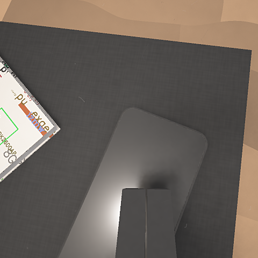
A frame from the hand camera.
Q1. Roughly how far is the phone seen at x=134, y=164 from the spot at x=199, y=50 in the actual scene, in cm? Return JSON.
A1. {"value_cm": 11.7}

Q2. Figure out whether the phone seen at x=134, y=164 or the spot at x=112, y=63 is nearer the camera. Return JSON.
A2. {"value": "phone seen at x=134, y=164"}

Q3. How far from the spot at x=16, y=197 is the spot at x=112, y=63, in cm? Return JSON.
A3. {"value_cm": 14.2}

